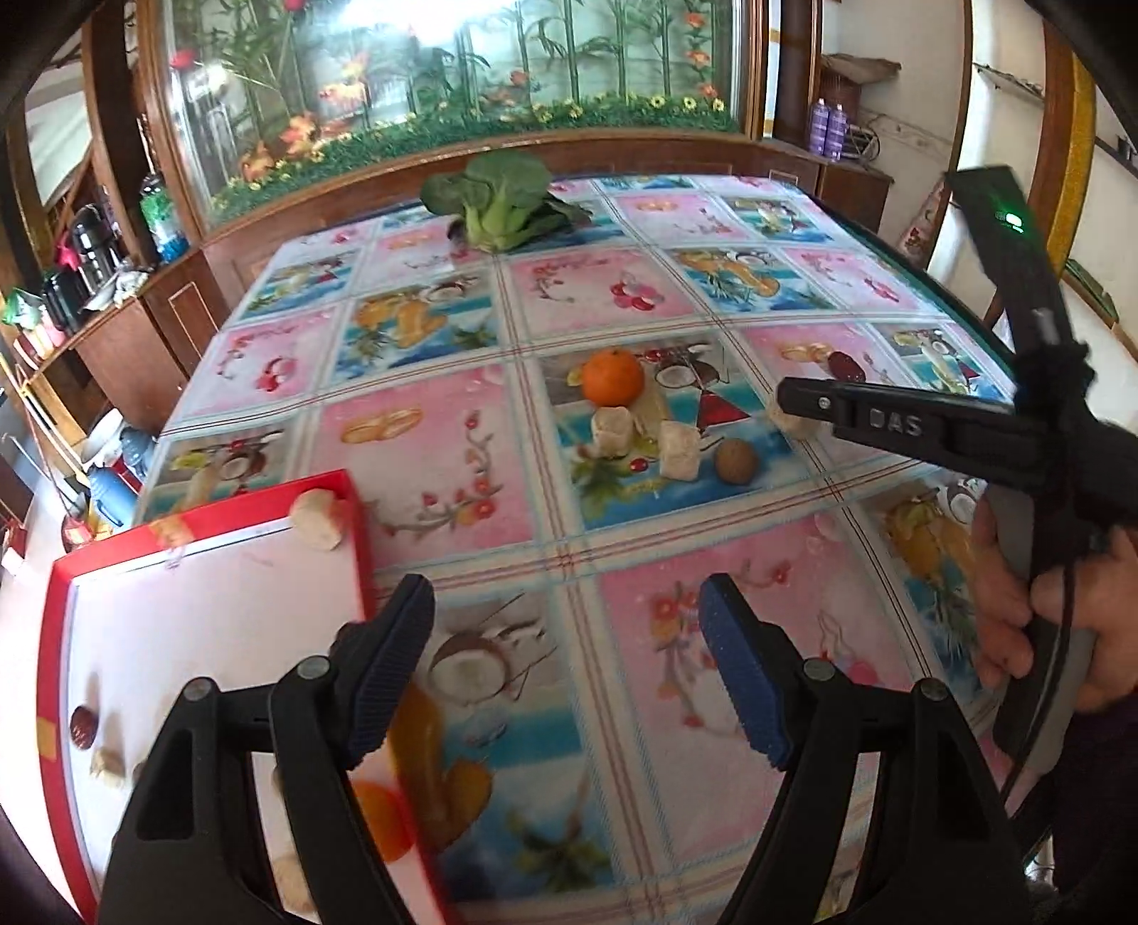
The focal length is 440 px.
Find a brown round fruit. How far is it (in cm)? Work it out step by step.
Location: (735, 462)
Edges: (734, 485), (738, 438)
Span in pixels = sqrt((738 - 734)^2 + (485 - 438)^2) = 47 px
Actual span: about 2.2 cm
Distance = focal length * actual span / span in pixels = 440 * 2.2 / 47 = 20.6 cm
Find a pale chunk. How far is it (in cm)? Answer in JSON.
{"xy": [318, 520], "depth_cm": 17.6}
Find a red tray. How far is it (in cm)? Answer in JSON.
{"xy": [355, 526], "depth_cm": 17.2}
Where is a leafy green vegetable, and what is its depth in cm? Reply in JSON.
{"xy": [498, 199], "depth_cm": 34.2}
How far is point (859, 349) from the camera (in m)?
0.274
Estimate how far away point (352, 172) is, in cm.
89.7
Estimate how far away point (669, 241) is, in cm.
38.7
